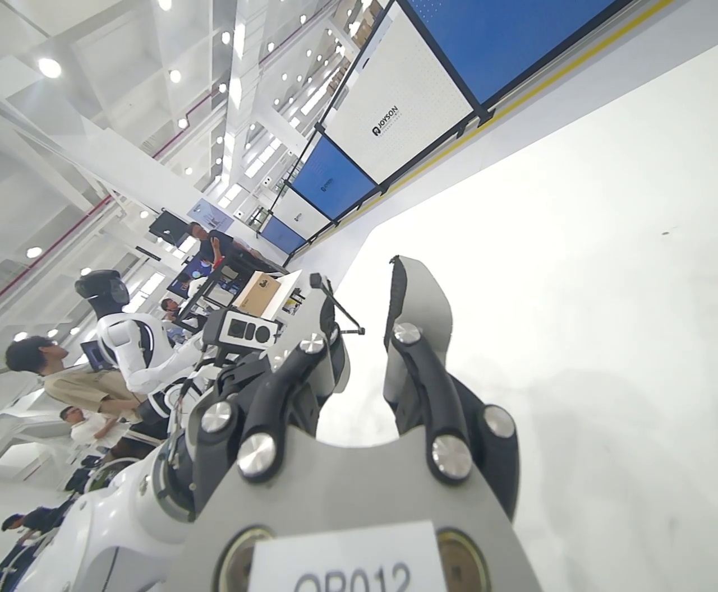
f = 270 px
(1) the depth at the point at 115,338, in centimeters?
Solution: 123.9 cm
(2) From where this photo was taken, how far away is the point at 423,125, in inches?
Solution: 90.2 in
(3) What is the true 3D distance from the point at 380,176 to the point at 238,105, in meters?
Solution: 3.608 m
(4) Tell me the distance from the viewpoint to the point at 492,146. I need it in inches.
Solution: 67.7 in
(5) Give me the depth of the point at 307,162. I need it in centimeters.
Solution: 329.6 cm
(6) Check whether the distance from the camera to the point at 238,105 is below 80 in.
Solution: no
